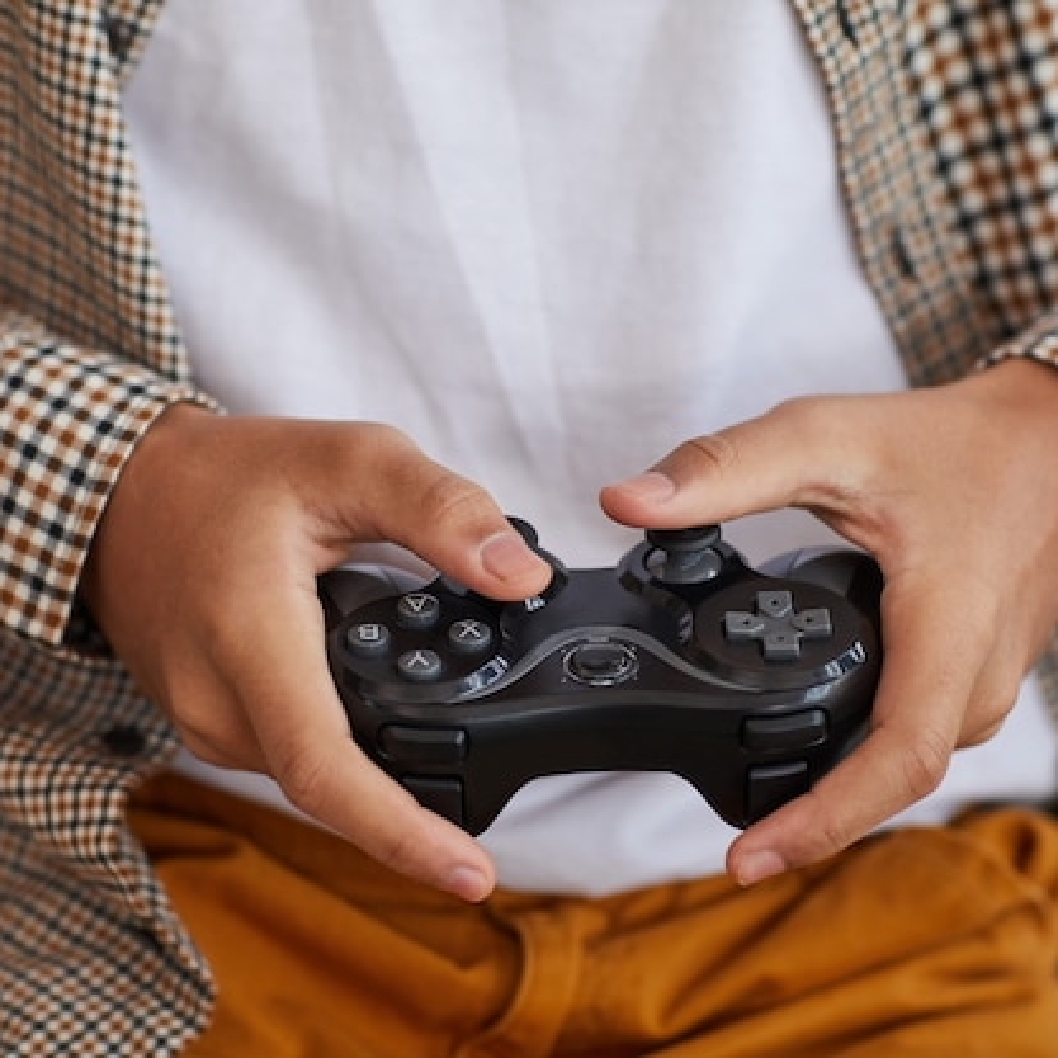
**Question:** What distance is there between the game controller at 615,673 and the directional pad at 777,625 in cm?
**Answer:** 4.5 cm

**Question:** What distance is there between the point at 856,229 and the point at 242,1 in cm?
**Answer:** 21.0 cm

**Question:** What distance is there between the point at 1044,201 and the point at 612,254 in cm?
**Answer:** 14.4 cm

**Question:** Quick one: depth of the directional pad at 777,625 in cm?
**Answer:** 87.6 cm or so.

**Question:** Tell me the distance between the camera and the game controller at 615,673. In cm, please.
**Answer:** I'd estimate 87.2 cm.

